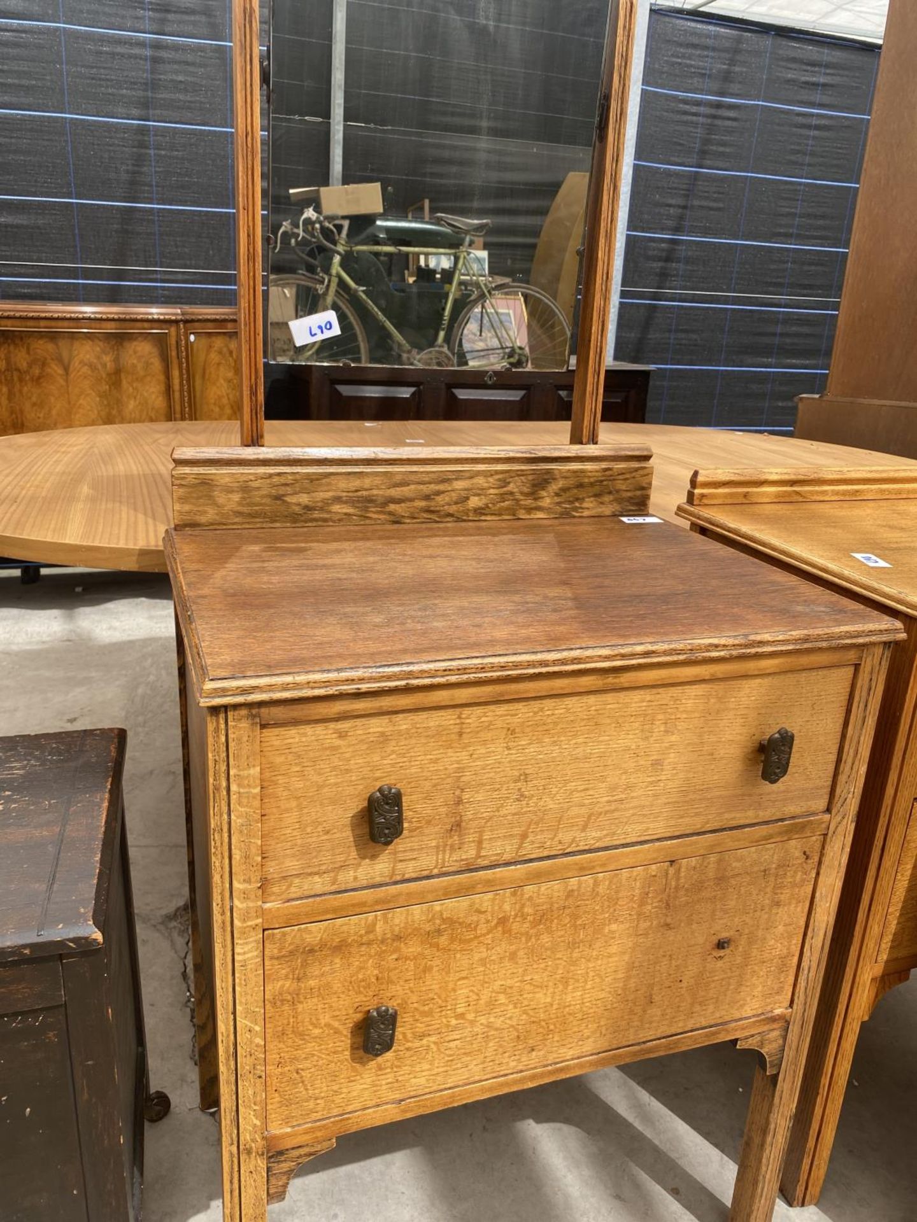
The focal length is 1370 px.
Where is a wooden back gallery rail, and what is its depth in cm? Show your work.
Pixel: (404, 483)
Endpoints: (172, 490), (649, 479)
Size in pixels = sqrt((649 - 172)^2 + (490 - 479)^2) = 477 px
Real size ≈ 64.7 cm
Depth = focal length * real size / size in pixels = 1370 * 64.7 / 477 = 185.8 cm
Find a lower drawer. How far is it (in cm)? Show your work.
Pixel: (528, 974)
Endpoints: (269, 1038), (807, 911)
Size in pixels = sqrt((807 - 269)^2 + (1038 - 911)^2) = 553 px
Real size ≈ 65.4 cm
Depth = focal length * real size / size in pixels = 1370 * 65.4 / 553 = 162.0 cm
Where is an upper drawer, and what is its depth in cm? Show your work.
Pixel: (540, 774)
Endpoints: (267, 818), (839, 730)
Size in pixels = sqrt((839 - 267)^2 + (818 - 730)^2) = 579 px
Real size ≈ 64.7 cm
Depth = focal length * real size / size in pixels = 1370 * 64.7 / 579 = 153.1 cm
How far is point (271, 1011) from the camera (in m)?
1.497
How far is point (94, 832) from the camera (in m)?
1.638
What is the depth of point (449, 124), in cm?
187.1
